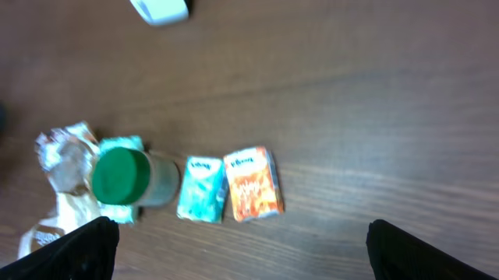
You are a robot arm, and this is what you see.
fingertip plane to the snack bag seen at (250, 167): 173 mm.
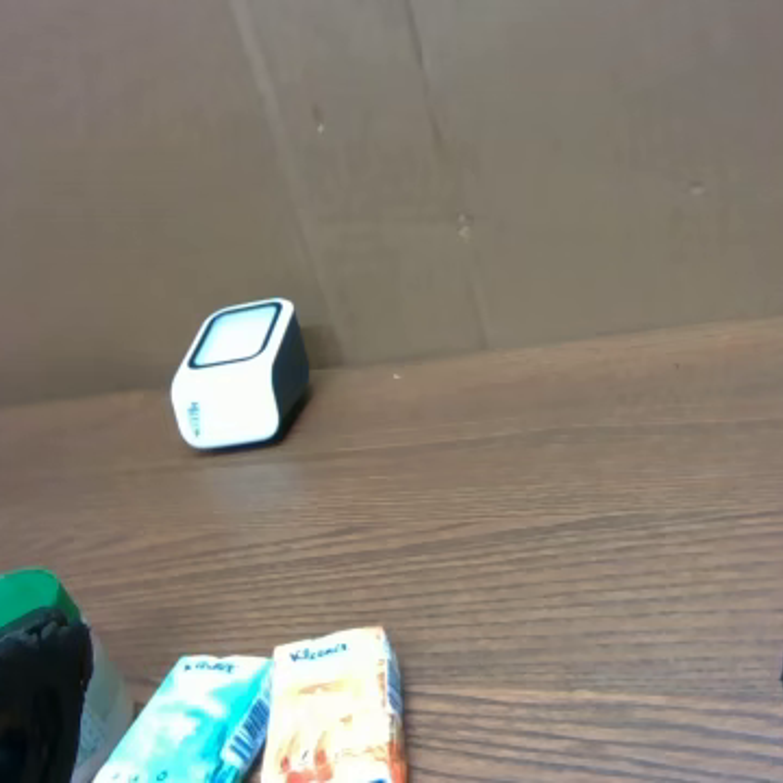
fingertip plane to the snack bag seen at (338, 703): 136 mm.
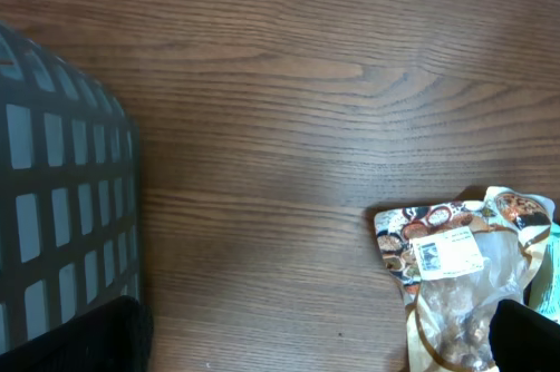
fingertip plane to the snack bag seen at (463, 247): 166 mm.
